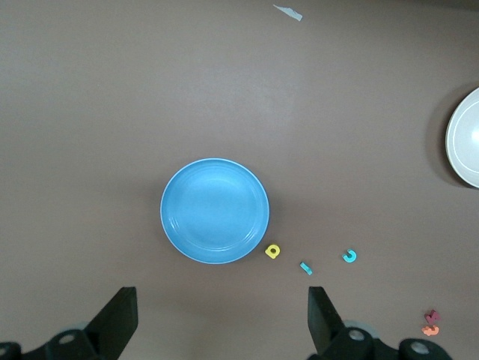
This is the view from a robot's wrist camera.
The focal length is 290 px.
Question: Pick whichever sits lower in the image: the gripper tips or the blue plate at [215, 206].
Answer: The gripper tips

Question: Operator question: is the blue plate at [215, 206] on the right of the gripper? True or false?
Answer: False

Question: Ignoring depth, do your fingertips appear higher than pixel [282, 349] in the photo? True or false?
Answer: True

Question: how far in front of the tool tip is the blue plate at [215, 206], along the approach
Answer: Around 382 millimetres

